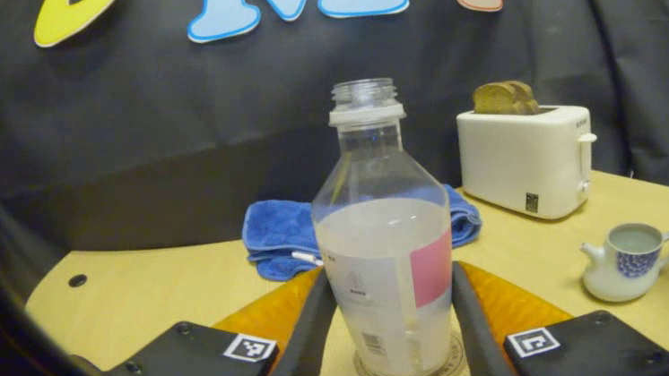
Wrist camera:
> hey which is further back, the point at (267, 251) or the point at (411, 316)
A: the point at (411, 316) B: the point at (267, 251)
B
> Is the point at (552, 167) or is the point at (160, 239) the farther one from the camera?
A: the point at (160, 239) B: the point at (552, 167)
A
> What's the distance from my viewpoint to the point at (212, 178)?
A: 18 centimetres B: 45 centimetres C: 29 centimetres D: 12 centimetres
B
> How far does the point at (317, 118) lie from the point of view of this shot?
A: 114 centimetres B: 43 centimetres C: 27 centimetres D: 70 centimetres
B
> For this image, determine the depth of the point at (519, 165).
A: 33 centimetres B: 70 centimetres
A
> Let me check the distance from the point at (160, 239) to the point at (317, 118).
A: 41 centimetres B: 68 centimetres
A
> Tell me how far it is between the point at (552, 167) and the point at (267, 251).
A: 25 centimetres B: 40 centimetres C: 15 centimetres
B
